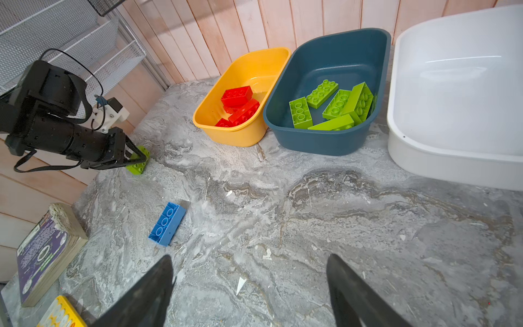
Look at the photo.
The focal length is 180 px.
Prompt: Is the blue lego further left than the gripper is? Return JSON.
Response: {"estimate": true}

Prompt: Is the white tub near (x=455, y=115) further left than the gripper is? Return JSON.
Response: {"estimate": false}

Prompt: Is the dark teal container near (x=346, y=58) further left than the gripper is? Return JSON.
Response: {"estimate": false}

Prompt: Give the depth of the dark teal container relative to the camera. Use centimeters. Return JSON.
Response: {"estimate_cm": 39}

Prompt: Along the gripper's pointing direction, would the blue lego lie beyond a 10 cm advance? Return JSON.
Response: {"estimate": true}

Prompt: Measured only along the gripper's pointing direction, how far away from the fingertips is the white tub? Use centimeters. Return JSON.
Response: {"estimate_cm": 20}

